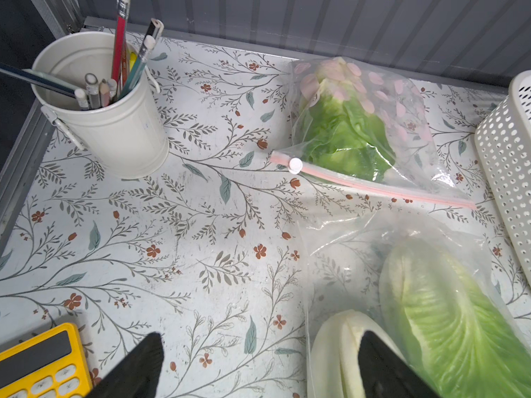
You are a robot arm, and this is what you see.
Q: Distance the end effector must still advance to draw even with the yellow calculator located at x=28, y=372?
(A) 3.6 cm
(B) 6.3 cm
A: (B)
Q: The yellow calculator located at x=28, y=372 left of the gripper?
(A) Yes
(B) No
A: (A)
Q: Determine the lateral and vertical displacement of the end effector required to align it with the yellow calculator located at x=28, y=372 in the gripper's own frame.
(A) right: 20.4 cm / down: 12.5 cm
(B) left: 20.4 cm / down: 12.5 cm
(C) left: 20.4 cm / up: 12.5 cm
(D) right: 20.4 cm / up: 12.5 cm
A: (B)
